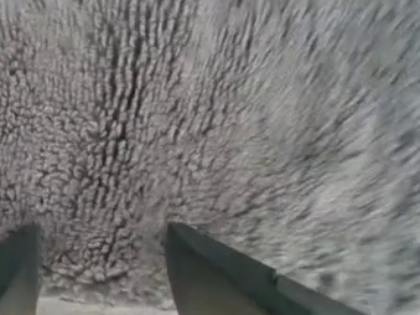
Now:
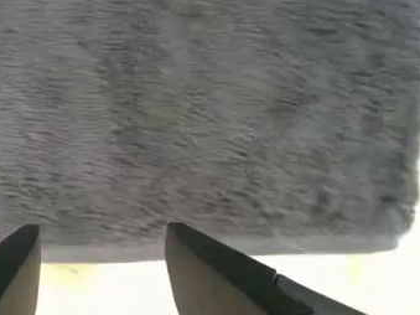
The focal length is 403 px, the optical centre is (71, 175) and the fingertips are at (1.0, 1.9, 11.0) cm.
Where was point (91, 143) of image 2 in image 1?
[53, 142]
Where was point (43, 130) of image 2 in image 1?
out of view
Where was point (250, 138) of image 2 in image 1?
[264, 187]
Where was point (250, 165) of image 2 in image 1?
[256, 223]
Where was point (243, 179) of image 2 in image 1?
[242, 239]
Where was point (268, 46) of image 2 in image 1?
[320, 73]
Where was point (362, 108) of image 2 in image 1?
[402, 181]
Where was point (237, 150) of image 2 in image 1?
[244, 199]
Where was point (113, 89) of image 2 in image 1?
[106, 71]
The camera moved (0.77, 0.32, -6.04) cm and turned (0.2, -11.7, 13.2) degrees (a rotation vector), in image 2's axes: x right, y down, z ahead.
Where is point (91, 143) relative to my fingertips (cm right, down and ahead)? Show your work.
Match in image 1: (53, 142)
Lens distortion: small
Without the rotation = (53, 142) rotated by (-0.2, 11.7, -13.2) degrees = (128, 139)
Parallax in x = 128 − 91 = 37 px
Pixels from centre = 128 − 71 = 57 px
Depth = (focal length × move right − pixels from centre × move ahead) ÷ parallax = (403 × 0.77 − 57 × (-6.04)) ÷ 37 = (310.31 − (-344.28)) ÷ 37 = 654.59 ÷ 37 = 17.7 cm
Right of the camera = (x − centre x) × depth ÷ focal length = (91 − 71) × 17.7 ÷ 403 = 0.9 cm
Down from the camera = (y − centre y) × depth ÷ focal length = (143 − 175) × 17.7 ÷ 403 = -1.4 cm
Offset = (right, down, depth) − fingertips = (0.9, -1.4, 17.7) − (1.0, 1.9, 11.0) = (-0.1, -3.3, 6.7) cm
Between the fingers? no
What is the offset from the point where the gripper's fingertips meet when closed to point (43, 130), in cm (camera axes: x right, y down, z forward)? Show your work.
Match in image 1: out of view, so can't triangulate
Depth by eye ≈ 17.5 cm
Right of the camera = (x − centre x) × depth ÷ focal length = (43 − 71) × 17.5 ÷ 403 = -1.2 cm
Down from the camera = (y − centre y) × depth ÷ focal length = (130 − 175) × 17.5 ÷ 403 = -2.0 cm
Offset = (right, down, depth) − fingertips = (-1.2, -2.0, 17.5) − (1.0, 1.9, 11.0) = (-2.2, -3.9, 6.5) cm
Between the fingers? no
